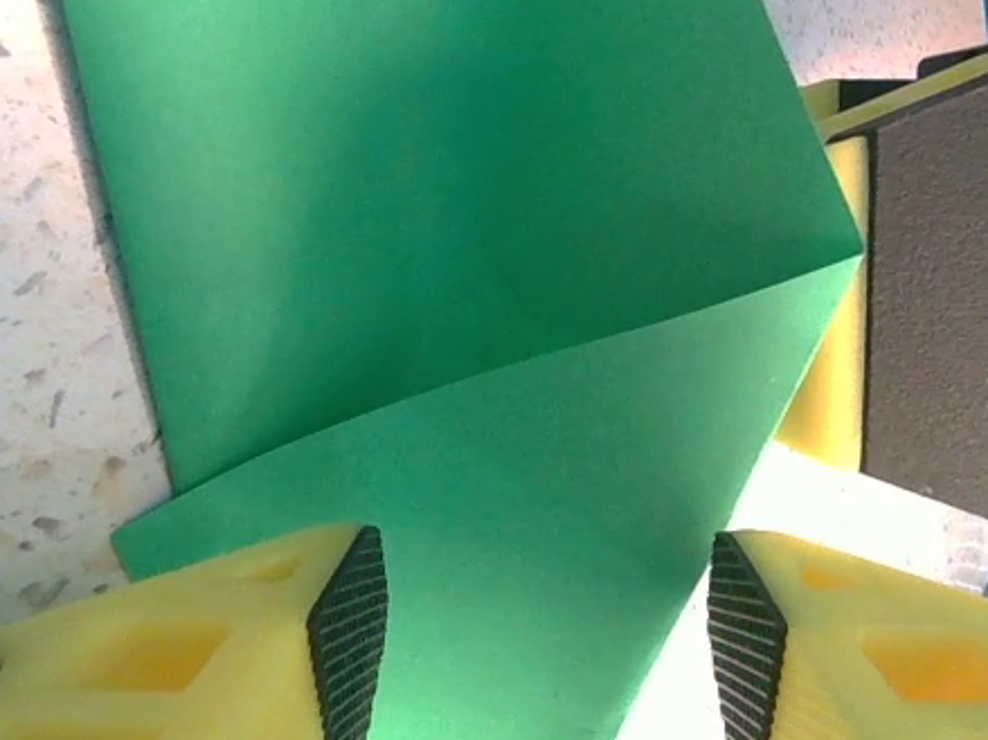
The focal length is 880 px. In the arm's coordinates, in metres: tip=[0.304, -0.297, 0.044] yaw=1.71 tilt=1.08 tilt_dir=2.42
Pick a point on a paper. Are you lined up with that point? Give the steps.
Paper: pixel (424, 46)
Spot straight below the gripper: (436, 551)
Gap right in the picture ~ 0.002 m
Gap up in the picture ~ 0.063 m
Picture right, in the arm's axes = (cos(yaw), sin(yaw)) = (cos(1.71), sin(1.71)) = (-0.139, 0.990)
Picture up, in the arm's axes = (-sin(yaw), cos(yaw)) = (-0.990, -0.139)
Move = gap right * picture right + gap up * picture up = 0.002 * (-0.139, 0.990) + 0.063 * (-0.990, -0.139) = (-0.063, -0.007) m
New position = tip + move = (0.304, -0.297) + (-0.063, -0.007) = (0.241, -0.304) m
Distance to move = sqrt((-0.063)**2 + (-0.007)**2) = 0.063 m
Lined up (within 0.02 m)? 0.063 >= 0.02, so no
